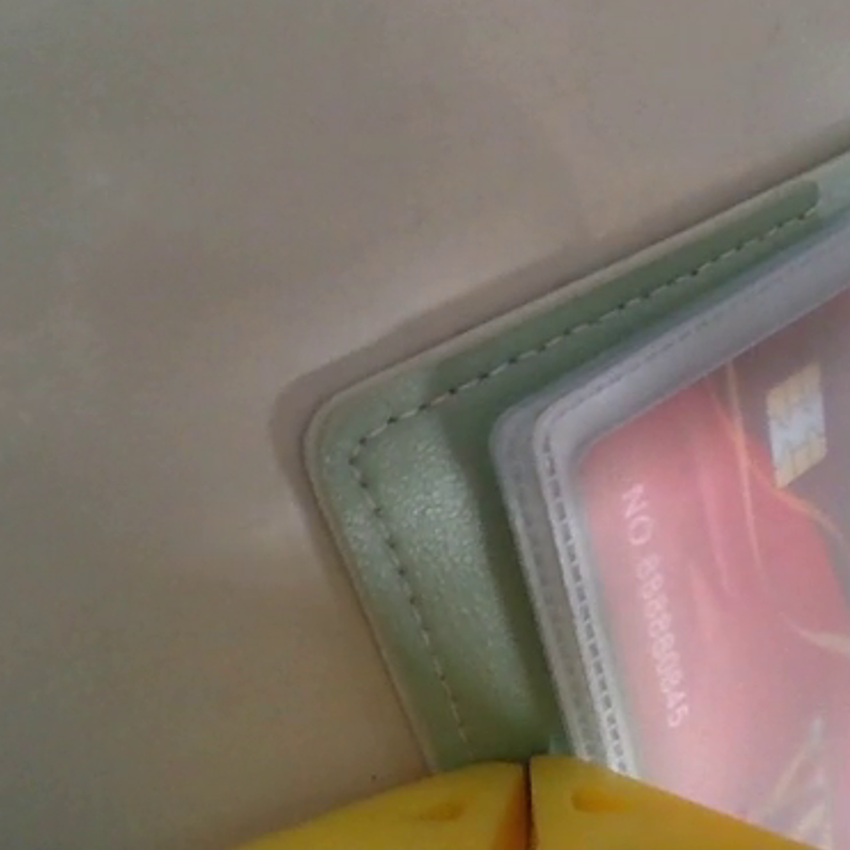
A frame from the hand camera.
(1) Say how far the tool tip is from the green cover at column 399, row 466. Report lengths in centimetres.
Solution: 4.1
